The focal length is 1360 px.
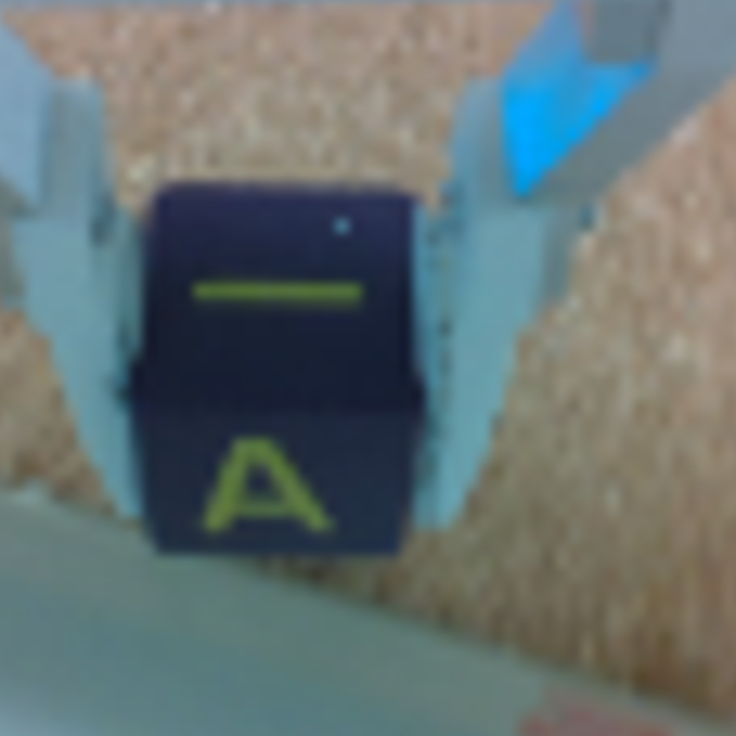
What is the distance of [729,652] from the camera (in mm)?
236

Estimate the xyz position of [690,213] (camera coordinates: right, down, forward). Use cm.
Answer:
(6.7, -3.2, 28.7)

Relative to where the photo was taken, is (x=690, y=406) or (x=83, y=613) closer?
(x=690, y=406)

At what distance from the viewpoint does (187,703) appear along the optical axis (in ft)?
1.056

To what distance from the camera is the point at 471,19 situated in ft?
0.981

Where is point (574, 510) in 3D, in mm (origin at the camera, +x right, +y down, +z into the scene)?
(38, 26, 248)

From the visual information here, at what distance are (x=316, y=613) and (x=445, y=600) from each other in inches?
0.91

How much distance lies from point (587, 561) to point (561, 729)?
3.2cm

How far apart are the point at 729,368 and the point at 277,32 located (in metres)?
0.116

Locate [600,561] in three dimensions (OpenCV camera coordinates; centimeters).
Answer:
(4.1, 3.5, 24.3)

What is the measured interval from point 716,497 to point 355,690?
7.7cm

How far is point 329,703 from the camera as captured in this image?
0.326m

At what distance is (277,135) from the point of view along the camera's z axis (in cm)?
27.8

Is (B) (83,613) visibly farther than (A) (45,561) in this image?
Yes

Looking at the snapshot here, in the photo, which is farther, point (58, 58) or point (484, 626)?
point (58, 58)

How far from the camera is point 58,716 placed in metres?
0.316

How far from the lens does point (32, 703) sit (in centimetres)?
31.7

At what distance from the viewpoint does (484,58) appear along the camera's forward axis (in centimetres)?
29.4

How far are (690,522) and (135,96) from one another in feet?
0.453

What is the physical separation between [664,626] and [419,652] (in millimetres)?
43

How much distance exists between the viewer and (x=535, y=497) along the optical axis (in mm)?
248
